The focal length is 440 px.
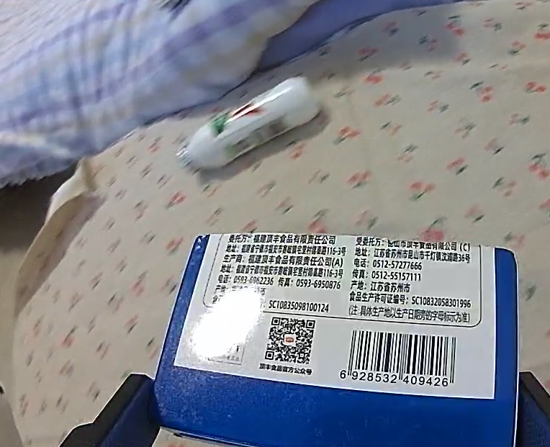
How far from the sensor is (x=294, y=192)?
323 mm

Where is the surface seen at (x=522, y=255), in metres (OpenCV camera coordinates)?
(0.142, 0.017, 0.226)

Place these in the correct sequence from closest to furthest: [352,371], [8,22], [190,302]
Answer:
[352,371] → [190,302] → [8,22]

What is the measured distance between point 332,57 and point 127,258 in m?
0.255

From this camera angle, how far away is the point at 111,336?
1.070 feet

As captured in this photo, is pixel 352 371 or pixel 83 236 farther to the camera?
pixel 83 236

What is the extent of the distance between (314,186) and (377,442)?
0.243 metres

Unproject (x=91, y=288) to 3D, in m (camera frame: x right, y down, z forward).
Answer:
(-0.164, 0.054, 0.367)

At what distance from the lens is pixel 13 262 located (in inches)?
42.91

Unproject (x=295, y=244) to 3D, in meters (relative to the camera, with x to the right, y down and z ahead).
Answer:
(0.005, 0.006, 0.118)

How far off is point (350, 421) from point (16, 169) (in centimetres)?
82.8

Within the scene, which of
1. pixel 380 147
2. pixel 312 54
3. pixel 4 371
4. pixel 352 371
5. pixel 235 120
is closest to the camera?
pixel 352 371

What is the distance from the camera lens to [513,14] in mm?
319

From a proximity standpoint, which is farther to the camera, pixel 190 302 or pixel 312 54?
pixel 312 54

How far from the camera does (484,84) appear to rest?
306 mm

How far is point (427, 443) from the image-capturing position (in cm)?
8.4

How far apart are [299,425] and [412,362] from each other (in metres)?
0.030

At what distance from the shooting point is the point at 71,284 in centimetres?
38.6

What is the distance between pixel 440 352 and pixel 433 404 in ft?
0.040

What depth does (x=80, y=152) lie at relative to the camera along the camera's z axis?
2.032 ft

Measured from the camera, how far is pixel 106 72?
493 mm

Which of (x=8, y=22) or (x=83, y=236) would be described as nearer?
(x=83, y=236)

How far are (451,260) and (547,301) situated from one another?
0.490 feet
